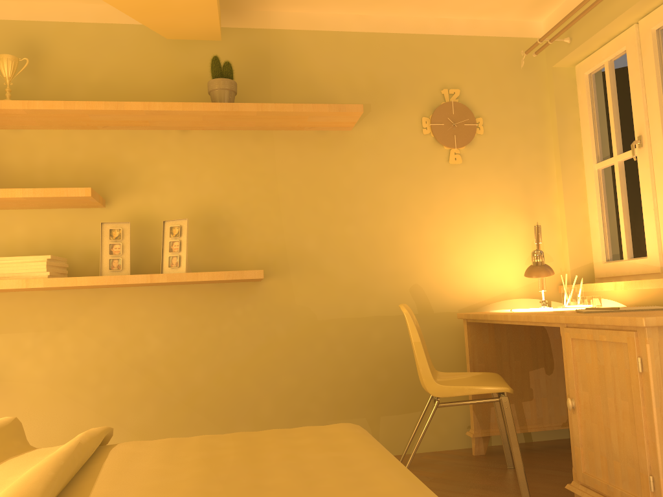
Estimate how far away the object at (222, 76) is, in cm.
285.2
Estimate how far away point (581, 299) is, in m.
2.86
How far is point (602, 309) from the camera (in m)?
2.20
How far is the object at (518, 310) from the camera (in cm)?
287.8
